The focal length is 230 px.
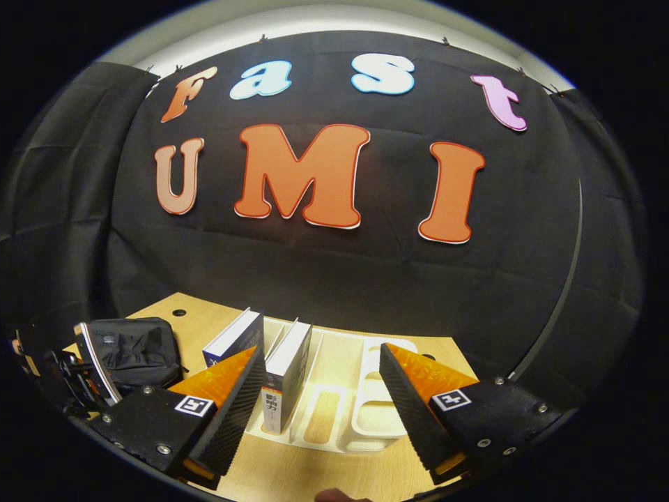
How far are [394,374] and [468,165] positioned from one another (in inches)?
21.58

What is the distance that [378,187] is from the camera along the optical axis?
0.495 meters

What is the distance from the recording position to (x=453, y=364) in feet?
1.614

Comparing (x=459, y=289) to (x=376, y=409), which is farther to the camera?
(x=459, y=289)

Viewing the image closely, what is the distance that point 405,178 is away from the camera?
47.9 centimetres

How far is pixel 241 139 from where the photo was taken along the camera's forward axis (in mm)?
498

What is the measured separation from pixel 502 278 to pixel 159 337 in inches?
37.38

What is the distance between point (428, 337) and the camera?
634 mm

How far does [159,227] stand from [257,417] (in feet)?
2.530

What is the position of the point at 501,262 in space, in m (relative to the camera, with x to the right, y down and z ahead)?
(0.480, 0.032, 0.507)

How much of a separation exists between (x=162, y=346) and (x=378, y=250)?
601mm

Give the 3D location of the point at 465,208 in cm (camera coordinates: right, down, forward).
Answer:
(32.8, -11.9, 47.8)

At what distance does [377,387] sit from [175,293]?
85.4cm

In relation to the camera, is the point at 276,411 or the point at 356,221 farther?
the point at 356,221

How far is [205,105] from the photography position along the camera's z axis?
484 millimetres

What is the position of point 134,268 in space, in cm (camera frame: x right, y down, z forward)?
(-92.7, 8.7, 72.3)

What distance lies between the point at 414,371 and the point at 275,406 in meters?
0.230

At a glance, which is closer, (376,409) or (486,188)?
(376,409)

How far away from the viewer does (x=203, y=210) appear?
1.928ft

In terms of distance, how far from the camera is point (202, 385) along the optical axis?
0.254ft

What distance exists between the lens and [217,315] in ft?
2.107
